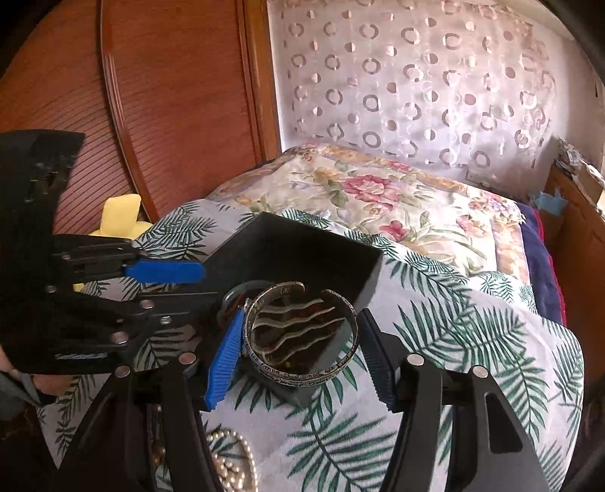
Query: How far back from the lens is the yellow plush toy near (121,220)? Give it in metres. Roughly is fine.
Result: roughly 0.47m
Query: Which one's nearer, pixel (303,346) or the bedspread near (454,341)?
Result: pixel (303,346)
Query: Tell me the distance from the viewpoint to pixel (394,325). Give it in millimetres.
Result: roughly 189mm
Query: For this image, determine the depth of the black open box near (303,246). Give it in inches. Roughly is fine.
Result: roughly 9in
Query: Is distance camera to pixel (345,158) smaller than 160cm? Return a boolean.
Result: true
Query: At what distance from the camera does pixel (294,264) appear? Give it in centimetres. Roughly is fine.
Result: roughly 23cm
